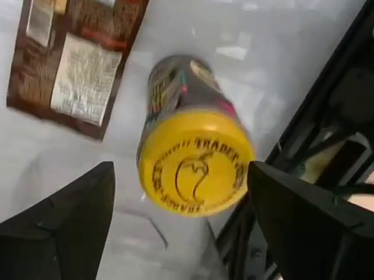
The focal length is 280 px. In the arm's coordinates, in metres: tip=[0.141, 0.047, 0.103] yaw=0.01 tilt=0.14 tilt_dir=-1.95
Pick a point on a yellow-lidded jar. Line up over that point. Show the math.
Yellow-lidded jar: at (195, 169)
Going straight down, the gripper lands at: (185, 172)
Error right in the image ≈ 0.003 m
Error up in the image ≈ 0.002 m
Image right, in the arm's axes = (cos(yaw), sin(yaw)) = (cos(0.01), sin(0.01)) = (1.000, 0.010)
Image up, in the arm's axes = (-sin(yaw), cos(yaw)) = (-0.010, 1.000)
Move = error right × image right + error up × image up = 0.003 × (1.000, 0.010) + 0.002 × (-0.010, 1.000) = (0.003, 0.002) m
Target = tip + move = (0.141, 0.047) + (0.003, 0.002) = (0.144, 0.049) m
Length of the move = √(0.003² + 0.002²) = 0.004 m
Lined up to begin with (within 0.02 m)? 0.004 < 0.02, so yes
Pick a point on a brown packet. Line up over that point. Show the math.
Brown packet: at (79, 54)
Going straight down, the gripper lands at: (185, 172)
Error right in the image ≈ -0.070 m
Error up in the image ≈ 0.021 m
Image right, in the arm's axes = (cos(yaw), sin(yaw)) = (cos(0.01), sin(0.01)) = (1.000, 0.010)
Image up, in the arm's axes = (-sin(yaw), cos(yaw)) = (-0.010, 1.000)
Move = error right × image right + error up × image up = -0.070 × (1.000, 0.010) + 0.021 × (-0.010, 1.000) = (-0.070, 0.020) m
Target = tip + move = (0.141, 0.047) + (-0.070, 0.020) = (0.071, 0.067) m
Length of the move = √((-0.070)² + 0.020²) = 0.073 m
Lined up to begin with (within 0.02 m)? 0.073 ≥ 0.02, so no
